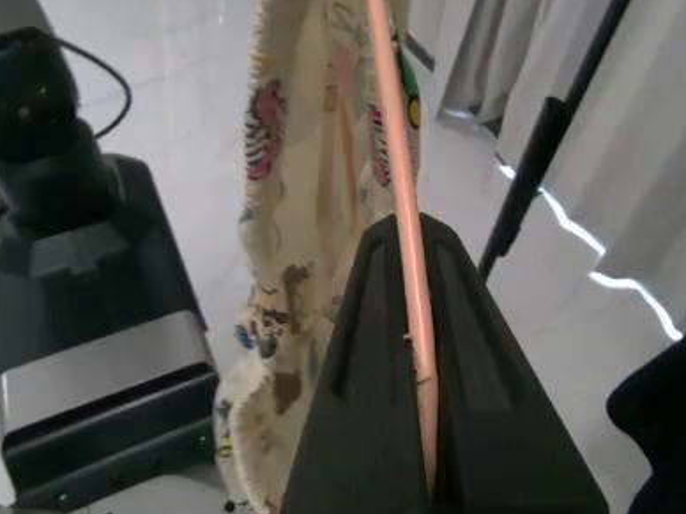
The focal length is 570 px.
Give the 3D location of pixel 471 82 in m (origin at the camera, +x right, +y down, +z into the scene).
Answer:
(0.449, -0.610, 1.957)

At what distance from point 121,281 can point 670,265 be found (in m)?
1.460

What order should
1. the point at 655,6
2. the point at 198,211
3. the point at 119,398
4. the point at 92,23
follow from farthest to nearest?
the point at 92,23
the point at 198,211
the point at 655,6
the point at 119,398

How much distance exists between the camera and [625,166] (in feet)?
4.945

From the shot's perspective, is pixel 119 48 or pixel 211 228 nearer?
pixel 211 228

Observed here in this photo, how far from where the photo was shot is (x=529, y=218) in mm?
1732

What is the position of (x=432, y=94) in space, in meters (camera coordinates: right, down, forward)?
(0.330, -0.596, 2.063)

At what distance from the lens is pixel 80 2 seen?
2.369 metres

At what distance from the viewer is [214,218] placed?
155.6cm

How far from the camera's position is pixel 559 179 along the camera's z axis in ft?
5.738

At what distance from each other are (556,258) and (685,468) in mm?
1037

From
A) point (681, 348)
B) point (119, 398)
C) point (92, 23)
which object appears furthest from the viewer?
point (92, 23)

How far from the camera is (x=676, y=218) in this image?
1.413m

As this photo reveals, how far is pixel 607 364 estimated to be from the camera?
1.400m

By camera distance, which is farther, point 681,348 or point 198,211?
point 198,211

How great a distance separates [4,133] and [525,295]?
1.352 metres

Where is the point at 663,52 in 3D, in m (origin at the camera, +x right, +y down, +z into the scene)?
(0.766, -0.489, 1.316)

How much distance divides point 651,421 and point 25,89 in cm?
83.9

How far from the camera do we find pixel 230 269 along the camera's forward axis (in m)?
1.443

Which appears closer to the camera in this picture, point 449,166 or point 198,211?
point 198,211

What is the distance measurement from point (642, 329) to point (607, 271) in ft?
0.616

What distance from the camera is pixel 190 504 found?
365mm

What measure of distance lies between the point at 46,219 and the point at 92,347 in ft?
0.415
